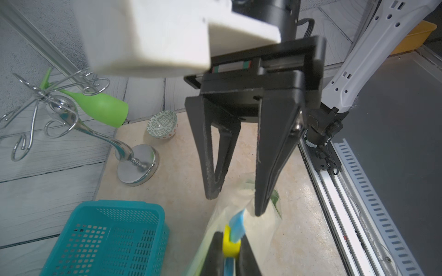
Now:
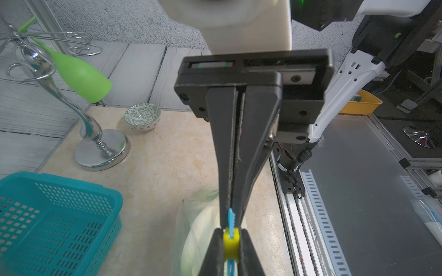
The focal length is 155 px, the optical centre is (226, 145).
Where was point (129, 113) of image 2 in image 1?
[150, 125]
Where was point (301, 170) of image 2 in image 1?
[333, 142]
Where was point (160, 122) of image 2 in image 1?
[179, 126]
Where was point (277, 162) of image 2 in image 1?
[305, 139]
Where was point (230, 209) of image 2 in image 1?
moved
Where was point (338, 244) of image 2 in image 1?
[388, 217]
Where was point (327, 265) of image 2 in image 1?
[377, 240]
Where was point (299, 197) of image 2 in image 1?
[335, 173]
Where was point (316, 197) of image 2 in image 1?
[355, 169]
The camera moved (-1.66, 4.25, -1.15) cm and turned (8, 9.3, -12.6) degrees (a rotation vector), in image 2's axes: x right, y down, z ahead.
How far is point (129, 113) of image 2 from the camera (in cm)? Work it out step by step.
Match in image 1: (150, 125)
Lens distortion: small
Without the rotation = (150, 125) rotated by (-8, -9.3, 12.6) degrees = (122, 125)
Disparity in y = 125 - 113 = 12 px
Pixels from centre = 125 - 145 = -20 px
Depth = (focal length * move down - pixels from centre * move ahead) / disparity = (155 * 4.25 - (-20) * (-1.15)) / 12 = (658.75 - 23) / 12 = 635.75 / 12 = 53.0 cm
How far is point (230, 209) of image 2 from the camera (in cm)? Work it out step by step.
Match in image 1: it moved, so can't triangulate
Depth by eye ≈ 8.6 cm
